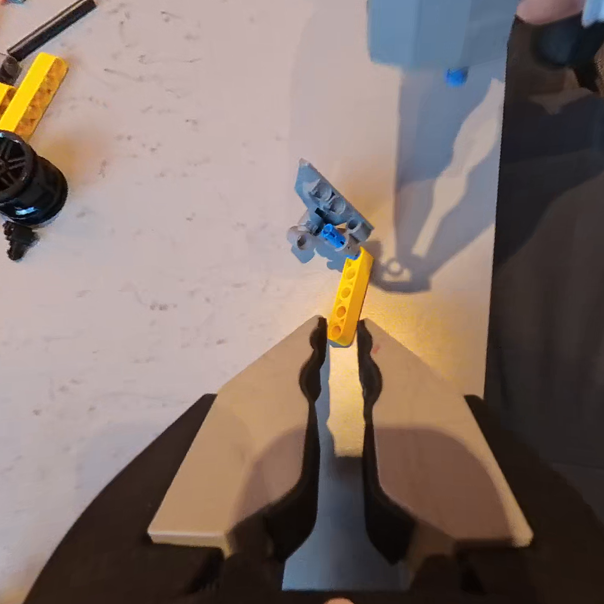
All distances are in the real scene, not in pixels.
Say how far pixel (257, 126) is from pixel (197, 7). 72 millimeters
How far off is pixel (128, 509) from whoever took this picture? 67 millimeters
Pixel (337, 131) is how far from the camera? 183 millimeters
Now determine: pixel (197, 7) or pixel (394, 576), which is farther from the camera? pixel (197, 7)
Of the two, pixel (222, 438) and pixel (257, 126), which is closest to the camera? pixel (222, 438)
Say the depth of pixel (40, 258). 184 millimeters
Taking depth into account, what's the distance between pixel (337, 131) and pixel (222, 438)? 150 millimeters
